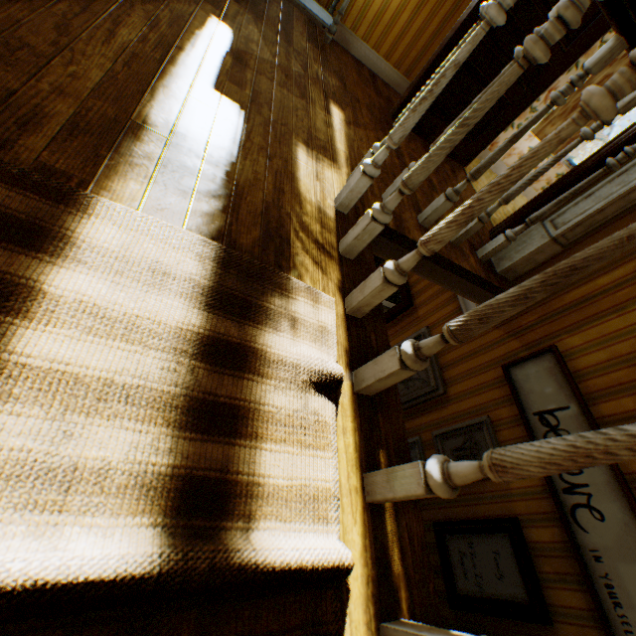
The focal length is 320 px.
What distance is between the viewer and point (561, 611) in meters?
1.94

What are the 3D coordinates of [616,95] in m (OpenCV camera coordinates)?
(0.65, -0.48, 0.69)

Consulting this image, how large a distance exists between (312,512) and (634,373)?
2276 millimetres

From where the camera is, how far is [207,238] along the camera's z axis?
108 centimetres

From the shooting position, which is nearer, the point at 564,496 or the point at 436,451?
the point at 564,496

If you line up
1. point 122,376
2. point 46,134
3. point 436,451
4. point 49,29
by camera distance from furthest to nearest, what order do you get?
point 436,451 → point 49,29 → point 46,134 → point 122,376

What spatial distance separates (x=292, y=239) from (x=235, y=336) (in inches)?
23.6

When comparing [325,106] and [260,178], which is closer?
[260,178]

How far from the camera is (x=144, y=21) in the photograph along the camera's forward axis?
5.21 feet

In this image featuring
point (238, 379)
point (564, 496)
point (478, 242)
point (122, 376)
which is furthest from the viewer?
point (478, 242)

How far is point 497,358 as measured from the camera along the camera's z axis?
107 inches

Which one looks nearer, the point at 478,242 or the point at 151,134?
the point at 151,134

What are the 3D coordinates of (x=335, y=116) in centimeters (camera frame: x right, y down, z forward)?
(13, -151, 238)

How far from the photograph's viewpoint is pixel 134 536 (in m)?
0.60

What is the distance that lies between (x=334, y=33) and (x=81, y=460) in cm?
385

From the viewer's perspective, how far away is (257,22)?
2.48 meters

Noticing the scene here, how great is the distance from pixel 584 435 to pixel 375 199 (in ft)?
5.78

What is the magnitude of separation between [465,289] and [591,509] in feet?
5.19

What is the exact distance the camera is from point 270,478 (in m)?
0.80

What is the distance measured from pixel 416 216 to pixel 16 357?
2254mm

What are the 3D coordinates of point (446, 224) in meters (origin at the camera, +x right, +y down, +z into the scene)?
(0.40, -0.29, 0.98)

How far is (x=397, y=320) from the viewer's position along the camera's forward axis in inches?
153

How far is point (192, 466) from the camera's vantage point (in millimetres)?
720
